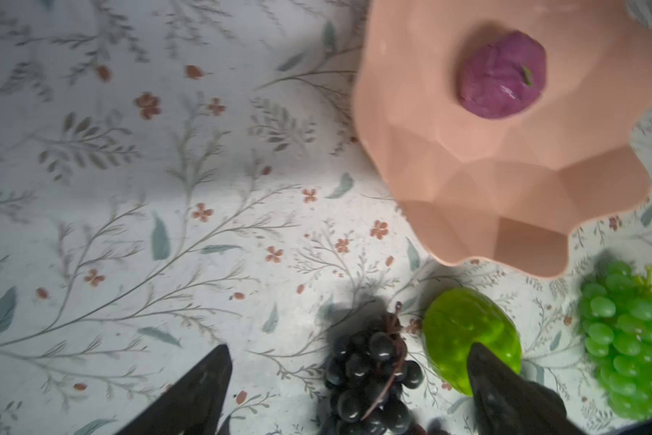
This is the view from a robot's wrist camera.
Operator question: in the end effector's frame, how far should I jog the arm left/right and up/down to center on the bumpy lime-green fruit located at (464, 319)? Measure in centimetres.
right by 9.3, then down by 6.4

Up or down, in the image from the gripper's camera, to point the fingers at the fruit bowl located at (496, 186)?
up

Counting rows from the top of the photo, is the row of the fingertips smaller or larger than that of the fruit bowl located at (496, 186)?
larger

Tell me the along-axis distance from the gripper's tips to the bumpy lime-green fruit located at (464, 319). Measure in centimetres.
7.5

